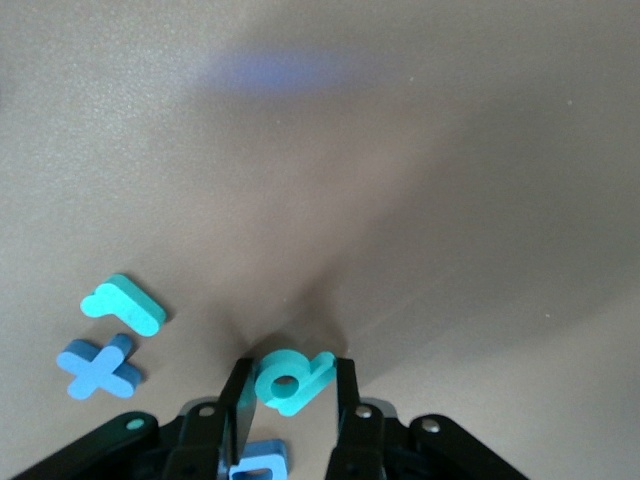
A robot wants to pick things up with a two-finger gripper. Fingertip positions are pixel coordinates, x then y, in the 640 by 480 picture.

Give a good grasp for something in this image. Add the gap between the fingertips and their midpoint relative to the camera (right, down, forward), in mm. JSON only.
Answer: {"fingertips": [[39, 369], [163, 359]], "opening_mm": 47, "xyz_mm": [-86, 48, 149]}

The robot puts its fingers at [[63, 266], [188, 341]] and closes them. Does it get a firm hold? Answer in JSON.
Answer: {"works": true}

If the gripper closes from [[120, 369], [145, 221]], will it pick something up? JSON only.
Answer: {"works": false, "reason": "blocked"}

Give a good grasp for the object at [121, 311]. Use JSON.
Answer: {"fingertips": [[64, 251], [185, 352]]}

